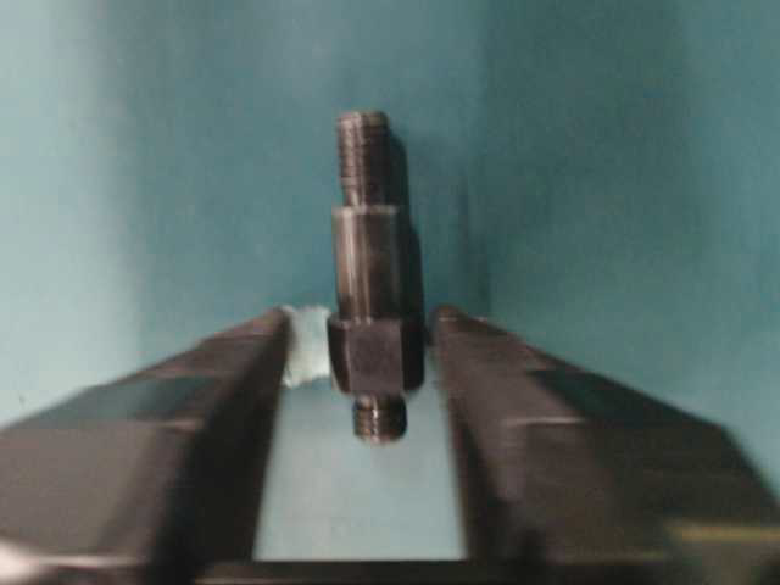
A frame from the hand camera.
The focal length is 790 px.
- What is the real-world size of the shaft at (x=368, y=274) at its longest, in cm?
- 7 cm
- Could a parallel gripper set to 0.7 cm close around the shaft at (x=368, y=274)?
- no
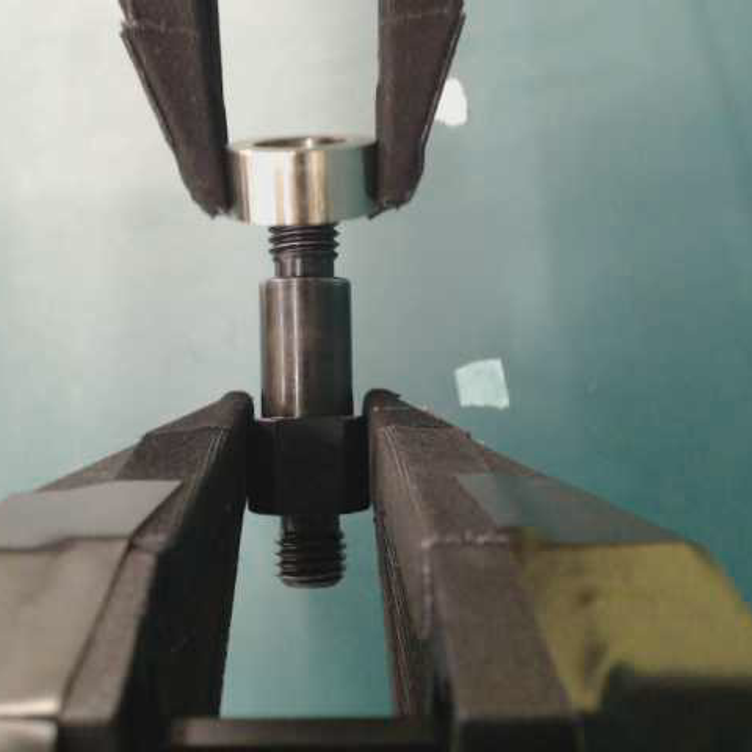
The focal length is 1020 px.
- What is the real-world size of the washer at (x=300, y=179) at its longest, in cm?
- 2 cm
